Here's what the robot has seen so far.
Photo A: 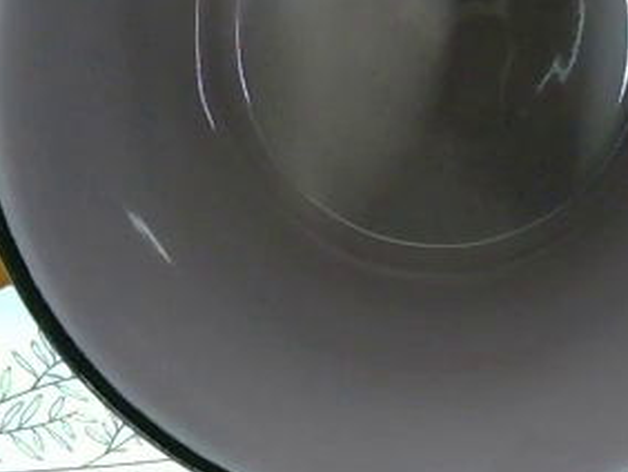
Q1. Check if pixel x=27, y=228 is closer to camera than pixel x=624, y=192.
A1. yes

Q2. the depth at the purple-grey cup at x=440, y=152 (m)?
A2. 0.146

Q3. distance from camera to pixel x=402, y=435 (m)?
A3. 0.099

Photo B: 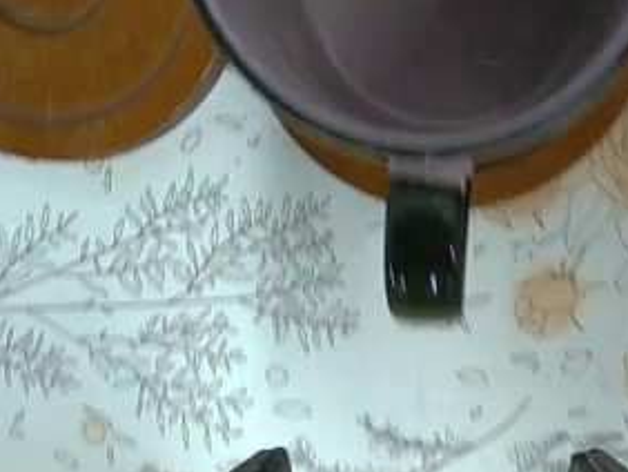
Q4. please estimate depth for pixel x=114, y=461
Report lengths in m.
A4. 0.278

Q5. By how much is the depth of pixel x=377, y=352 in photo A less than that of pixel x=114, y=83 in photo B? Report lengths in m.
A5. 0.143

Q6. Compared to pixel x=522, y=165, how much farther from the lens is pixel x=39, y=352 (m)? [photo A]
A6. 0.055

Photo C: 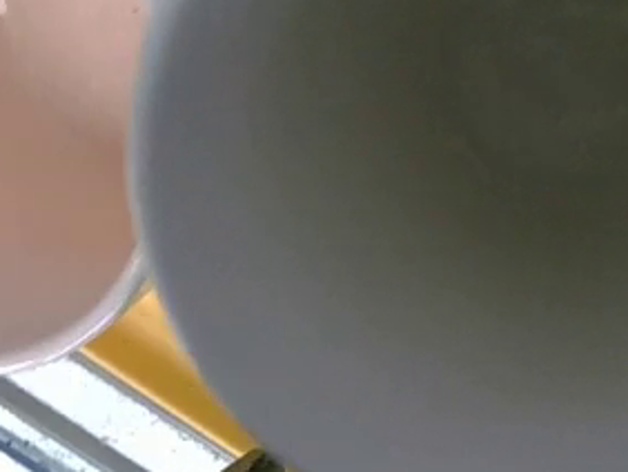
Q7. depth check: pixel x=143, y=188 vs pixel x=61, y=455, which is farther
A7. pixel x=61, y=455

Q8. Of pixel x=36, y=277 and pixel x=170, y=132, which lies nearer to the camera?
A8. pixel x=170, y=132

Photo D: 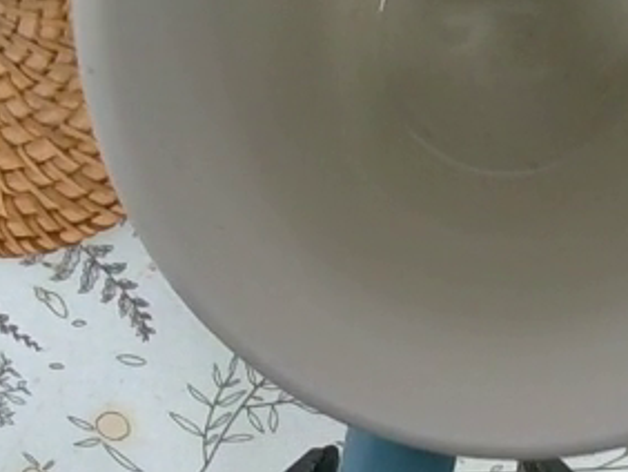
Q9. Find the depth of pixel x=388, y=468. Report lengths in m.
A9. 0.105

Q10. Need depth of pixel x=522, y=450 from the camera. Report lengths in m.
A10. 0.083

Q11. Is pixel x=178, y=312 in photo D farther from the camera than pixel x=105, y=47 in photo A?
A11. yes

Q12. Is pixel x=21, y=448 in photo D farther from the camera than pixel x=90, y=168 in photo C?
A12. yes

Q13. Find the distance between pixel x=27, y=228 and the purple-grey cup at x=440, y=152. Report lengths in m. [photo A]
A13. 0.074

